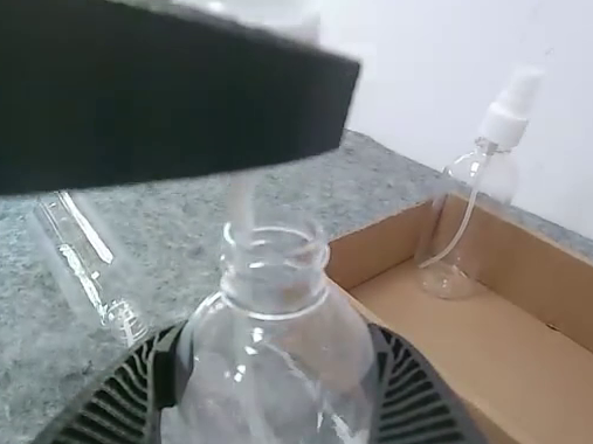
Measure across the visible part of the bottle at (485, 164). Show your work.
Actual size ≈ 14.8 cm
Opposite edges: (436, 295), (523, 66)
Size in pixels = √((523 − 436)² + (295 − 66)²) = 245 px
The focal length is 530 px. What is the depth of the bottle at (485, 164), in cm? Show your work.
Distance = focal length × actual size ÷ size in pixels = 530 × 14.8 ÷ 245 = 32.0 cm
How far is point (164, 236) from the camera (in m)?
0.367
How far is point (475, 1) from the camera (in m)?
0.447
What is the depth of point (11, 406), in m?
0.242
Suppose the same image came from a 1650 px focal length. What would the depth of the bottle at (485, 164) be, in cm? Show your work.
Distance = focal length × actual size ÷ size in pixels = 1650 × 14.8 ÷ 245 = 99.7 cm
